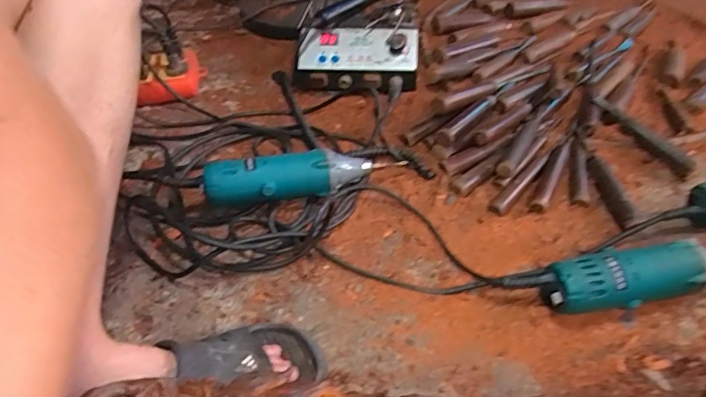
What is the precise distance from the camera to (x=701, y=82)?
0.747 metres

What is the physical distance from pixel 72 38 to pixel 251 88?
431 millimetres

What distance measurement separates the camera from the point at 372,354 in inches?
18.54

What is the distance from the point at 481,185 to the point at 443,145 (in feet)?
0.231

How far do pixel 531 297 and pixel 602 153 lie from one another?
0.260 m

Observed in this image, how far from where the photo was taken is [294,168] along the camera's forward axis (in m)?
0.574

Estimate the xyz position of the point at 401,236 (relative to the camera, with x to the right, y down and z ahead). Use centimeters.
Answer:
(5.4, 4.3, 57.4)

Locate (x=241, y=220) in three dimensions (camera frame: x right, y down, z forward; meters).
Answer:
(-0.129, 0.025, 0.588)

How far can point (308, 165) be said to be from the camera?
576 mm

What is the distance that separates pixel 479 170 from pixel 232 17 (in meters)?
0.612

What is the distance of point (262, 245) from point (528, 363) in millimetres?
292

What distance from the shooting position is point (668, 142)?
0.667m

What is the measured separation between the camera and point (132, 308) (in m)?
0.521

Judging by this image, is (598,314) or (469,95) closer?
(598,314)

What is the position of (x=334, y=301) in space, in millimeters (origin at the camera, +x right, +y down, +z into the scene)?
(-19, 104, 515)

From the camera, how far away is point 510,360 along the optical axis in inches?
18.31

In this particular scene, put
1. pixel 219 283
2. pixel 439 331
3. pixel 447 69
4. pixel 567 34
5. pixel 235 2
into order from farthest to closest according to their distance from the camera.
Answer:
pixel 235 2, pixel 567 34, pixel 447 69, pixel 219 283, pixel 439 331

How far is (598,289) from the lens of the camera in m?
0.458

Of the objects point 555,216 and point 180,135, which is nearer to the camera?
point 555,216

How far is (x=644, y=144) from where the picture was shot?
0.656 metres

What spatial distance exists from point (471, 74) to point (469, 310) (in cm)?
41.3

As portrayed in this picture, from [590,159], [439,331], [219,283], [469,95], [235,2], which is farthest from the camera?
[235,2]
